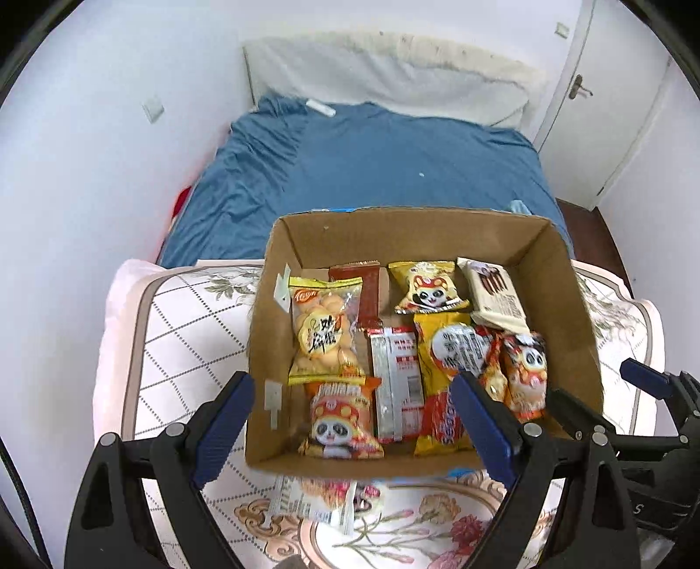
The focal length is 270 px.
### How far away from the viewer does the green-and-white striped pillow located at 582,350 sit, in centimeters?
This photo doesn't show any green-and-white striped pillow.

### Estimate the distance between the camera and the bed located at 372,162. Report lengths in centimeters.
92.1 centimetres

